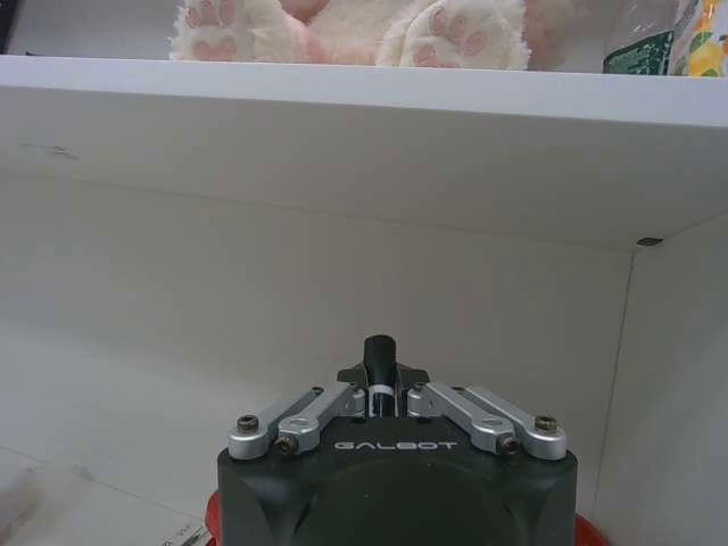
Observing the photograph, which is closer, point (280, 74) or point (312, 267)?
point (280, 74)

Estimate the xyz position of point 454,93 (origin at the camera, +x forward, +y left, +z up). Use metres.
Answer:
(0.166, -0.035, 0.069)

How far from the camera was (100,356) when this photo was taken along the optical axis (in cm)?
48.0

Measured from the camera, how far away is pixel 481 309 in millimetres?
378

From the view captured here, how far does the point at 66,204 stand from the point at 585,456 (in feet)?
1.924

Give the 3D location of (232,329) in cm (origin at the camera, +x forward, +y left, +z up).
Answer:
(43.9, 12.6, -5.1)

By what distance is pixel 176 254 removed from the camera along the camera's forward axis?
462mm

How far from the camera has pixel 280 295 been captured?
428 millimetres

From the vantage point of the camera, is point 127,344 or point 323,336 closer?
point 323,336

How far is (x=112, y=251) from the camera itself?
48.6 cm

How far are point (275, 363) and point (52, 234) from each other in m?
0.318

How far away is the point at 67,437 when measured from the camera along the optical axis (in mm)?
486

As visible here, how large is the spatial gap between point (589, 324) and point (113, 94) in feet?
1.178

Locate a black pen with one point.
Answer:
(378, 362)

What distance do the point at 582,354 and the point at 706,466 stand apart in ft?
0.494

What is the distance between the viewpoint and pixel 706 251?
0.239 meters

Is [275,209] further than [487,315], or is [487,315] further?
[275,209]

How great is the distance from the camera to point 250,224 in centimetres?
44.1
